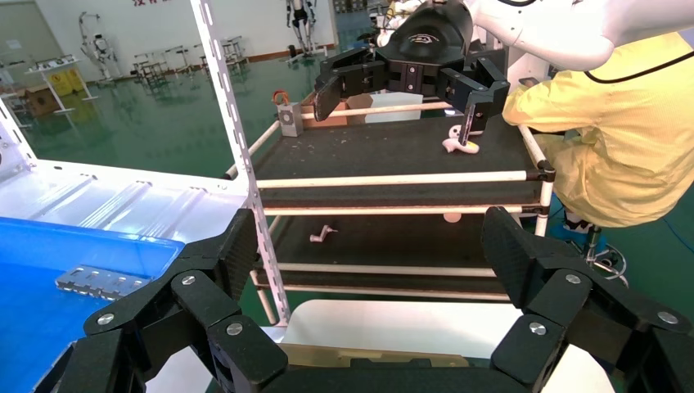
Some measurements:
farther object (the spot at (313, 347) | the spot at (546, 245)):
The spot at (313, 347).
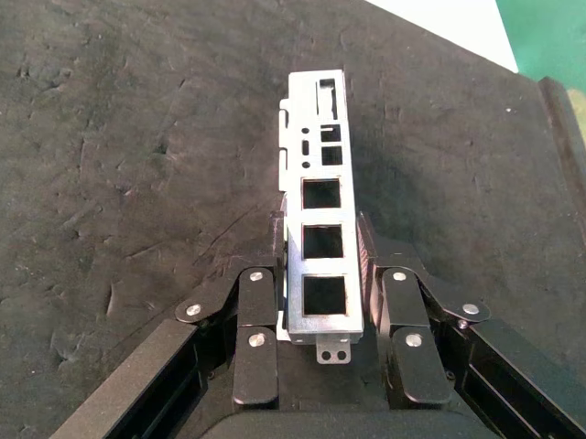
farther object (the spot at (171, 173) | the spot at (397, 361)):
The spot at (171, 173).
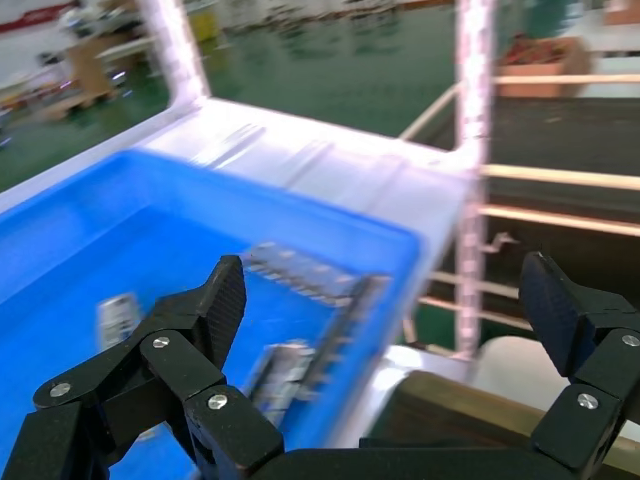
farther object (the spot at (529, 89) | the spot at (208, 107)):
The spot at (529, 89).
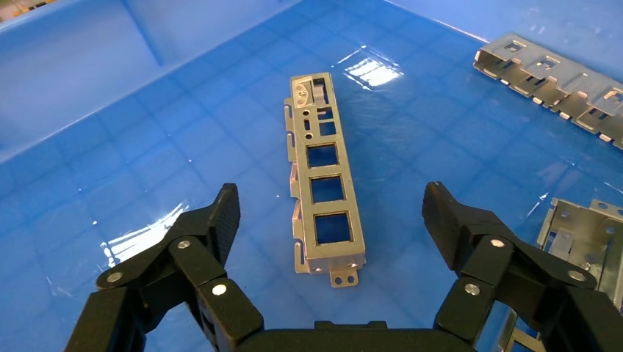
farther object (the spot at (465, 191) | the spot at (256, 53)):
The spot at (256, 53).
